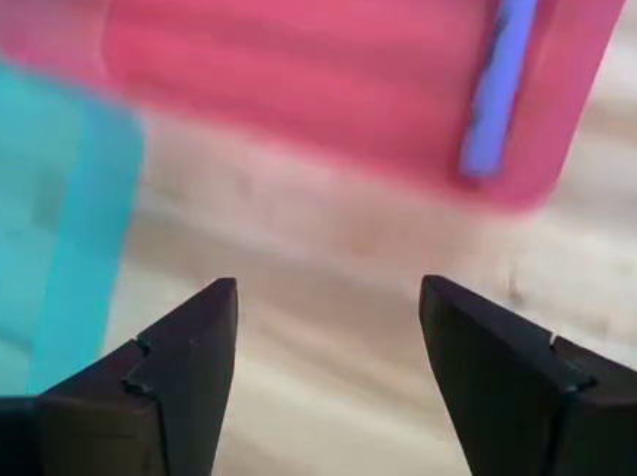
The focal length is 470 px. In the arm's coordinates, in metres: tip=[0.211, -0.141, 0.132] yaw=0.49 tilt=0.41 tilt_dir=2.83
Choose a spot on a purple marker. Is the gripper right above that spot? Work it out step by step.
Purple marker: at (500, 70)
Spot straight below the gripper: (390, 232)
Offset right in the image: about 0.049 m
Offset up in the image: about 0.077 m
Image right, in the arm's axes = (cos(yaw), sin(yaw)) = (cos(0.49), sin(0.49)) = (0.882, 0.471)
Image up, in the arm's axes = (-sin(yaw), cos(yaw)) = (-0.471, 0.882)
Move = offset right * image right + offset up * image up = 0.049 * (0.882, 0.471) + 0.077 * (-0.471, 0.882) = (0.007, 0.091) m
New position = tip + move = (0.211, -0.141) + (0.007, 0.091) = (0.218, -0.050) m
Distance to move = sqrt(0.007^2 + 0.091^2) = 0.091 m
Lined up (within 0.02 m)? 0.091 >= 0.02, so no
